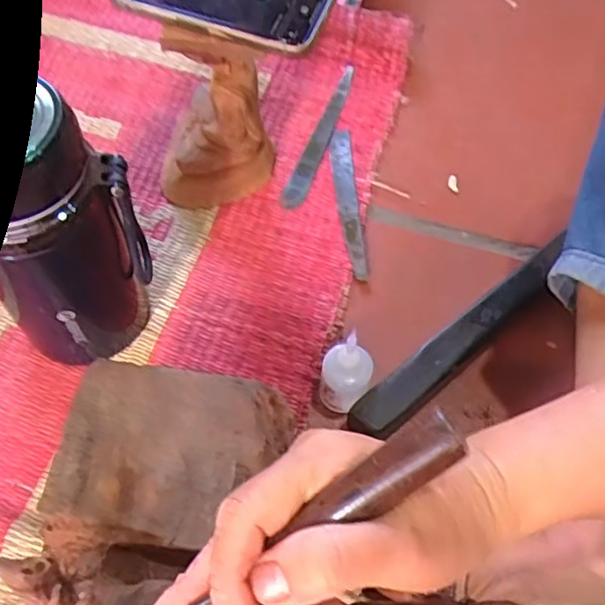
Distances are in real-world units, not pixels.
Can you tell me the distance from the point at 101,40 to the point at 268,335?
373 millimetres

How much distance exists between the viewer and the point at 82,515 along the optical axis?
35.0 cm

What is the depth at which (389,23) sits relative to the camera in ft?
2.121

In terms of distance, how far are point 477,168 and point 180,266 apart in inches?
11.79

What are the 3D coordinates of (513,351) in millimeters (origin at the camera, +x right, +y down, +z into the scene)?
(170, 39, 513)

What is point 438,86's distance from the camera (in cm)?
66.3

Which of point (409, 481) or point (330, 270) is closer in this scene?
point (409, 481)

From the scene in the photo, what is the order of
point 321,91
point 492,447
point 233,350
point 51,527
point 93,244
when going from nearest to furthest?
point 492,447, point 51,527, point 93,244, point 233,350, point 321,91

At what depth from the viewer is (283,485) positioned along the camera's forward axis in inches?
8.73

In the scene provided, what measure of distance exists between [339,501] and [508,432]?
94 mm

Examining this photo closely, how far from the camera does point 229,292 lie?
0.530 m

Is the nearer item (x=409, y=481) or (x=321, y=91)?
(x=409, y=481)

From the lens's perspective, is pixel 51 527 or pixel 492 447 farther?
pixel 51 527

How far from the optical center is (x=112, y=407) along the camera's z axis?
14.93 inches

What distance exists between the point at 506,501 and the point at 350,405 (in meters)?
0.220

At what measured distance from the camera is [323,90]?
64.1cm

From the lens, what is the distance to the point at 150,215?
1.850 feet

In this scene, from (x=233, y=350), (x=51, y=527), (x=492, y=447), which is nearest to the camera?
(x=492, y=447)

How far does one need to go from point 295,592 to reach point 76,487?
0.193 m

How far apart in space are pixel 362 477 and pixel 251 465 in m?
0.164

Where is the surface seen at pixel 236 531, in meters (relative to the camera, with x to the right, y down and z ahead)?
(-0.022, 0.077, 0.213)

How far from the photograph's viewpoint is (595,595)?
320 mm

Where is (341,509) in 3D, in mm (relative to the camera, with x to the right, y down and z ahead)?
(13, 70, 215)
